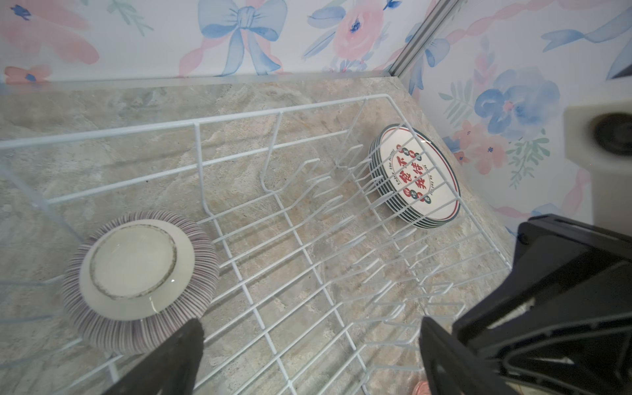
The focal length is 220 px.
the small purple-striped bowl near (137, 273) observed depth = 5.9 in
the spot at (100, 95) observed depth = 10.7 in
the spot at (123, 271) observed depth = 5.8 in
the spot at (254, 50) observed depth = 15.3 in
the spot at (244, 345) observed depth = 9.1 in
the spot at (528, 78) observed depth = 19.3 in
